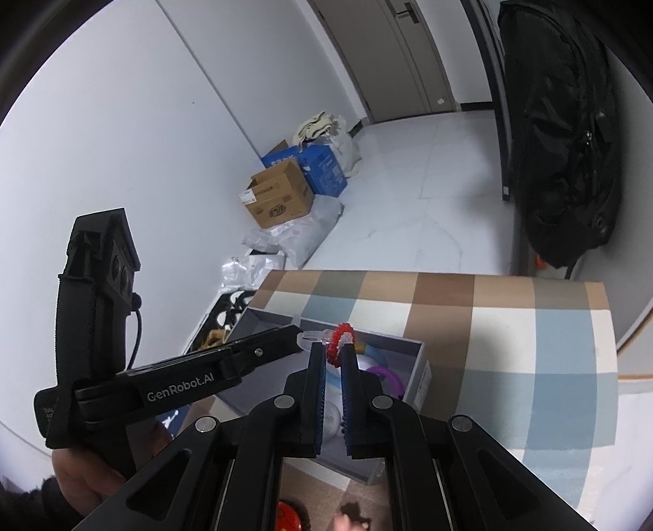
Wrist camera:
Distance of the spot at pixel (323, 216) from camera < 32 in?
No

The spot at pixel (323, 216) and the spot at pixel (358, 425): distance in inches?
43.4 in

Measure the spot at pixel (489, 285) to the spot at pixel (187, 347), straight line. Give it in inches.
43.1 in

Give the 3D distance separating the spot at pixel (277, 454) and the spot at pixel (437, 136). Give it in inches.
73.0 in

